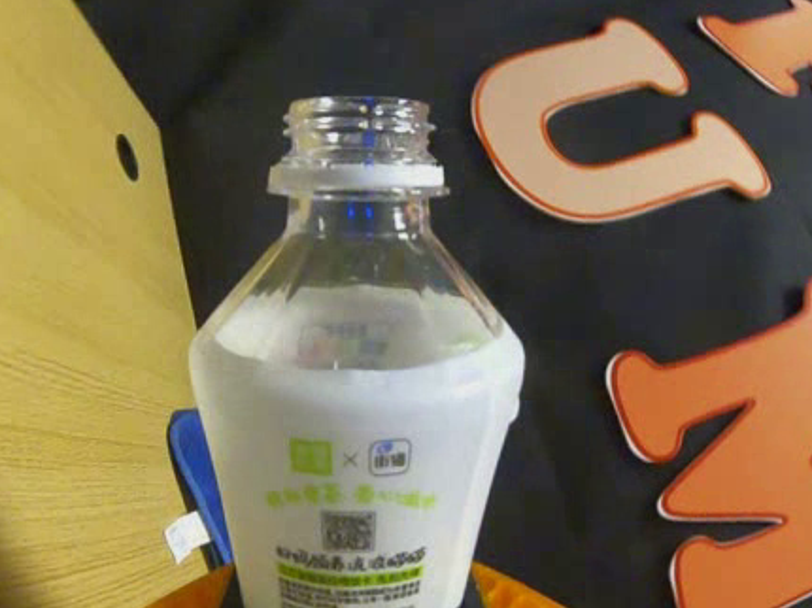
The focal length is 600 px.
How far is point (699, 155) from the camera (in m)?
0.53
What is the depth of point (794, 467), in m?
0.40
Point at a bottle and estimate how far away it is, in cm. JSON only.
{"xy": [355, 348], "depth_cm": 8.5}
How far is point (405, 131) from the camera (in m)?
0.09
